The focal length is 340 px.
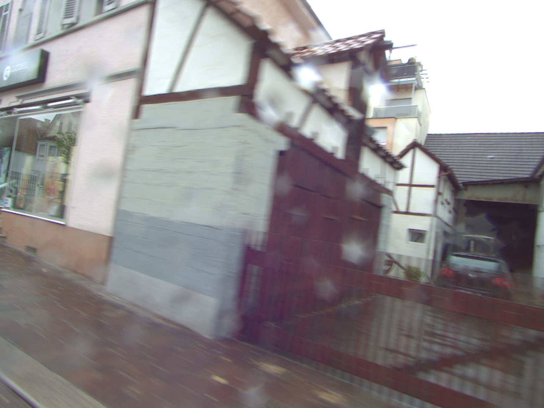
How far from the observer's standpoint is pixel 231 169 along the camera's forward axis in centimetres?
409

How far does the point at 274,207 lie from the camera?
4738 millimetres

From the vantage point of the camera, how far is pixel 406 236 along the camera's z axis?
48.0 ft

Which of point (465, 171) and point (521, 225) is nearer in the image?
point (521, 225)

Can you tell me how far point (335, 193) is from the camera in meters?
6.41

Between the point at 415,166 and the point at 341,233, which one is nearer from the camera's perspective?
the point at 341,233

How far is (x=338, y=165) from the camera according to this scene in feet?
20.9

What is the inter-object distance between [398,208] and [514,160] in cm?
1291

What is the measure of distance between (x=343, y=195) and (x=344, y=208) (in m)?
0.28

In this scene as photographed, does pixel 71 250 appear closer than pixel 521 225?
Yes

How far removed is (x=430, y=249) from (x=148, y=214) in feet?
41.2

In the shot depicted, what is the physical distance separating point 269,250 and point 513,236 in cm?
2043

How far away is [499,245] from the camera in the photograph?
63.7 ft

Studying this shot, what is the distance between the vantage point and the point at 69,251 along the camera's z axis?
6.04 meters

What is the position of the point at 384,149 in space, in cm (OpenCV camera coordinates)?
(264, -124, 795)

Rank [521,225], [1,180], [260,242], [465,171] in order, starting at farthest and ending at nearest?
[465,171]
[521,225]
[1,180]
[260,242]

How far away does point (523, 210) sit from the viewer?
62.5 feet

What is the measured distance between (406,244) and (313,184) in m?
10.4

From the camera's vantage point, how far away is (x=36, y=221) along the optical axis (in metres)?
6.82

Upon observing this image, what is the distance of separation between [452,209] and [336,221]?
13883 millimetres

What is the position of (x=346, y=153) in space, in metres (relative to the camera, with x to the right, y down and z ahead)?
(1.49, -0.96, 6.73)

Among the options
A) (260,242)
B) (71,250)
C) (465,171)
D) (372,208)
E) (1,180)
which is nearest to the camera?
(260,242)

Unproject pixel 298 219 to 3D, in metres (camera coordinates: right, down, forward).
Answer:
(0.43, 0.24, 5.41)
